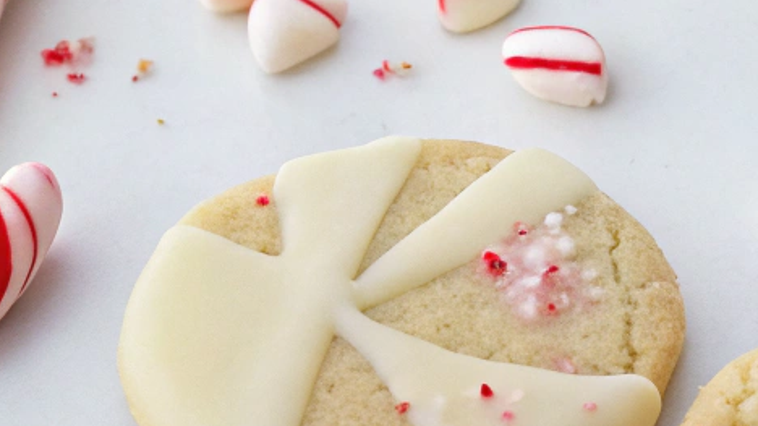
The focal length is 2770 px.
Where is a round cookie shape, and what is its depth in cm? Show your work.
Pixel: (402, 347)
Edges: (119, 371), (681, 323)
Span in the image = √((681 - 119)² + (371 - 323)²) = 564 px
Actual span ≈ 6.8 cm
Depth = focal length · actual span / span in the image = 2770 · 6.8 / 564 = 33.4 cm
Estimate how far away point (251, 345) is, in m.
0.33
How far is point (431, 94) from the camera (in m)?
0.38
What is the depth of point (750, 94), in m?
0.38
